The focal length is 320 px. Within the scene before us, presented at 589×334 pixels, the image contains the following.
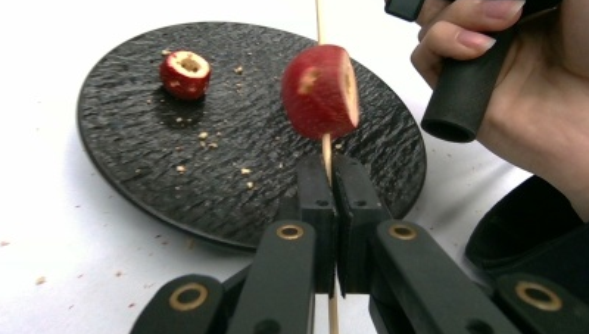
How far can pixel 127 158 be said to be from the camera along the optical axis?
15.0cm

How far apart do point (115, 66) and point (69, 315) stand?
137 mm

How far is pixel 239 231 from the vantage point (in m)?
0.138

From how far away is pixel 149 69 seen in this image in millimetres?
204

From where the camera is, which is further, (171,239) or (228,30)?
(228,30)

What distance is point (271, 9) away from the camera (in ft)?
1.172

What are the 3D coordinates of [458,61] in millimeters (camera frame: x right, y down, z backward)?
(73, -47, -140)

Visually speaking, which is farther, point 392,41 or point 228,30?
point 392,41

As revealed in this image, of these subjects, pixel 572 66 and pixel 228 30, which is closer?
pixel 572 66

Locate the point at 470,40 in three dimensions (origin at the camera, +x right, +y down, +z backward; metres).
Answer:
(0.074, -0.053, -0.133)

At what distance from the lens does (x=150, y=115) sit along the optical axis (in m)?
0.181

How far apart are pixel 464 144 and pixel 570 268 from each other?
0.479 ft

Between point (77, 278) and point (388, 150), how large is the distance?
0.581ft

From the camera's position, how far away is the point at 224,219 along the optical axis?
142 mm

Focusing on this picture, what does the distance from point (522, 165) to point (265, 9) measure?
0.996ft

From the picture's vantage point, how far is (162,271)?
13.9 cm

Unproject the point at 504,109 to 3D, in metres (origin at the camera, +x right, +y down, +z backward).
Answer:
(0.093, -0.026, -0.141)

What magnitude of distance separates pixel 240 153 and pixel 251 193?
30 millimetres

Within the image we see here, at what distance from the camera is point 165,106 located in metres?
0.192

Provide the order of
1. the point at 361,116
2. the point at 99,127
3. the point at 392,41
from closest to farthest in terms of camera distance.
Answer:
the point at 99,127
the point at 361,116
the point at 392,41

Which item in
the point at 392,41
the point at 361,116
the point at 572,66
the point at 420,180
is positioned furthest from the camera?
the point at 392,41

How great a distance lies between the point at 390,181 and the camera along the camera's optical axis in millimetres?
186
